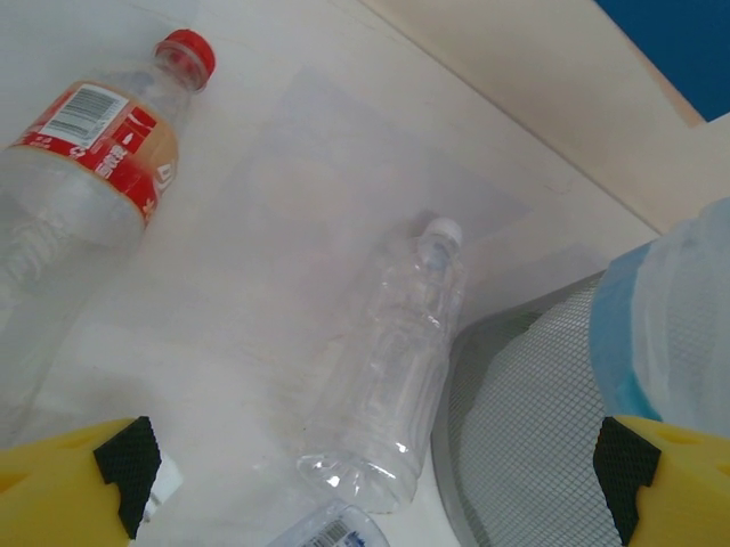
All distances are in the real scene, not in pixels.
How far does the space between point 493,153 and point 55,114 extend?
1.300 ft

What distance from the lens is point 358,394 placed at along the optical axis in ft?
0.763

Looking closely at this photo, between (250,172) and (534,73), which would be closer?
(250,172)

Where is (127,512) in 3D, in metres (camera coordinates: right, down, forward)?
(-0.046, 0.046, 0.085)

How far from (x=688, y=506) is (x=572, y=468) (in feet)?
0.553

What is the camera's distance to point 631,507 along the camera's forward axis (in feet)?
0.271

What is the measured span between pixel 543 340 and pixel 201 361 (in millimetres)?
192

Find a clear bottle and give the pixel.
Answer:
(394, 364)

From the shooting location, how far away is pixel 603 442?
9.1cm

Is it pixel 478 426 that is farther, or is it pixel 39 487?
pixel 478 426

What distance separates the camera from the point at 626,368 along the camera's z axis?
0.636 ft

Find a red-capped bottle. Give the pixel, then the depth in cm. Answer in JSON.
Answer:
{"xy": [80, 171], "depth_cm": 17.7}

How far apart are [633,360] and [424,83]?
34.3 centimetres

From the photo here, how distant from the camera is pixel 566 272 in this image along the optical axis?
1.561 ft

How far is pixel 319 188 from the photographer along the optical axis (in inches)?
12.66

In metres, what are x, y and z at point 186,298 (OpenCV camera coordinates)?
(-0.097, 0.014, 0.242)

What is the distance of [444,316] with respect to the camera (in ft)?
0.914

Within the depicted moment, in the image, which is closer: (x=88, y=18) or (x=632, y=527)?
(x=632, y=527)

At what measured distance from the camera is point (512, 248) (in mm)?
434
